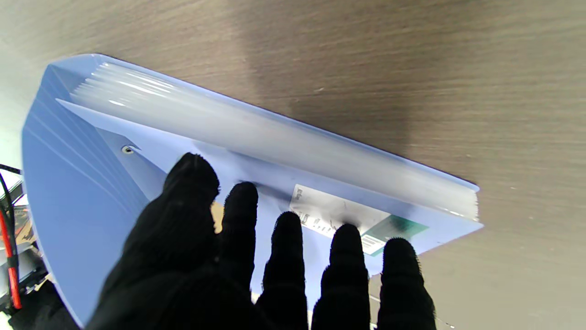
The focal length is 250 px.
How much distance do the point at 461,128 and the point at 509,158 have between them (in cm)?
2.7

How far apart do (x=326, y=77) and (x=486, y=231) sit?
0.460 ft

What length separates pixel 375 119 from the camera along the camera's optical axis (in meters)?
0.123

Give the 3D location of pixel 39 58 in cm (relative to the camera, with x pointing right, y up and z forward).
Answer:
(-19.8, 9.0, 19.9)

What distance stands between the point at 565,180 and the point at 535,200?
1.7 centimetres

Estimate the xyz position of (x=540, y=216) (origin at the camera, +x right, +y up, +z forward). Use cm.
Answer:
(13.6, -2.5, 13.0)

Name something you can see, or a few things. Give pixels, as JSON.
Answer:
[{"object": "white label", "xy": [339, 215]}]

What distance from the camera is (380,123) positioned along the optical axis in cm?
12.4

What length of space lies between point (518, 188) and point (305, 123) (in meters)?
0.111

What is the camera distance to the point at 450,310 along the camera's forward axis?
0.273m

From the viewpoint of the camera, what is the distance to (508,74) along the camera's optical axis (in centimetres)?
8.8

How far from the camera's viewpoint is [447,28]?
84mm

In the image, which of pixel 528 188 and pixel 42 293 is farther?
pixel 42 293

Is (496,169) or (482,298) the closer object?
(496,169)

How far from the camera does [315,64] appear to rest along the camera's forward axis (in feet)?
0.371

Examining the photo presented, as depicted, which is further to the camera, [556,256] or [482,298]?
[482,298]

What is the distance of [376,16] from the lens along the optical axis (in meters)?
0.090

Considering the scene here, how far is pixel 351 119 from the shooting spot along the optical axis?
0.128m
